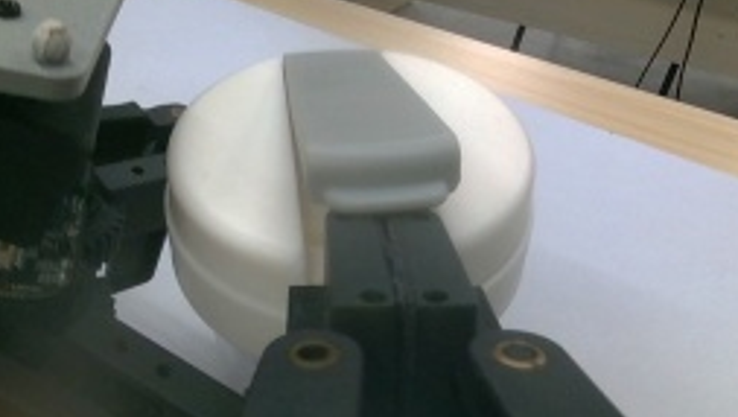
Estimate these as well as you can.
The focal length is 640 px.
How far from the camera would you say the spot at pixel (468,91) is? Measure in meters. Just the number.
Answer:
0.150
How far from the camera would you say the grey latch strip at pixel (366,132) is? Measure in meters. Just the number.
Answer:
0.098
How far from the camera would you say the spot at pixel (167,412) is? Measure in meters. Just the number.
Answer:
0.112
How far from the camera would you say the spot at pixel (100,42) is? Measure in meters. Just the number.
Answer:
0.096
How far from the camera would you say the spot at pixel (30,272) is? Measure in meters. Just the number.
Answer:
0.114
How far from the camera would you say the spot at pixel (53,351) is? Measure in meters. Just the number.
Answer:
0.112
